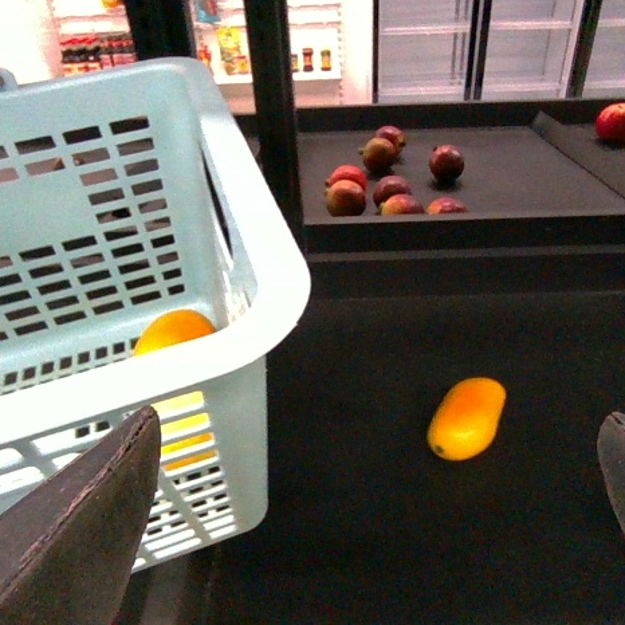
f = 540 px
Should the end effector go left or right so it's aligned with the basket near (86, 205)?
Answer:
Left
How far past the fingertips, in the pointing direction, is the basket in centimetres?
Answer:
About 27.0 cm
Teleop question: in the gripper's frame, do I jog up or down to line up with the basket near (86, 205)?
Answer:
Down
